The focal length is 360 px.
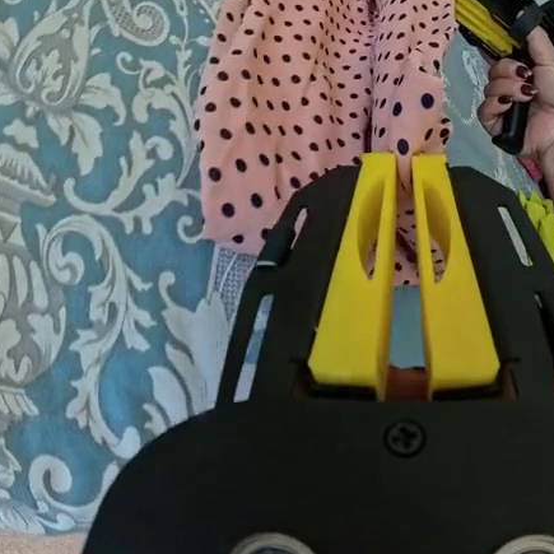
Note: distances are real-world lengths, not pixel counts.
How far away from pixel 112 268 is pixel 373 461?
15.2 cm

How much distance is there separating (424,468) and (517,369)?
0.03m

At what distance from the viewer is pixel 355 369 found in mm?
71

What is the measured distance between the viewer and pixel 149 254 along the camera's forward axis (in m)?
0.18

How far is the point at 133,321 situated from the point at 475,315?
15.3cm

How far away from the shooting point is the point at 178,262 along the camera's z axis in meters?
0.19

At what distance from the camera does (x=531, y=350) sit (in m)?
0.06

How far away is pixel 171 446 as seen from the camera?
0.06 metres

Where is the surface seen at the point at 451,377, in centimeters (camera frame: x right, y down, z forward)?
(3.1, 2.1, 6.4)

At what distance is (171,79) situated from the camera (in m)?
0.20

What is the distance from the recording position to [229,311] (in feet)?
0.69

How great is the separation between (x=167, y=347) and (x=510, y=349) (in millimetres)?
158

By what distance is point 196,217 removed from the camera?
20.3 centimetres

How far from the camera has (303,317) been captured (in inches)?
3.16

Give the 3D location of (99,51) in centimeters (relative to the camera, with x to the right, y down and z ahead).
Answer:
(-10.7, -10.9, 16.6)

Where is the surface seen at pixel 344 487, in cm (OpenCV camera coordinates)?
(0.8, 3.3, 5.3)

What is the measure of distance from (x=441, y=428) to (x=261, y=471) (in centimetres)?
3.0

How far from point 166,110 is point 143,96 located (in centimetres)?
1.6
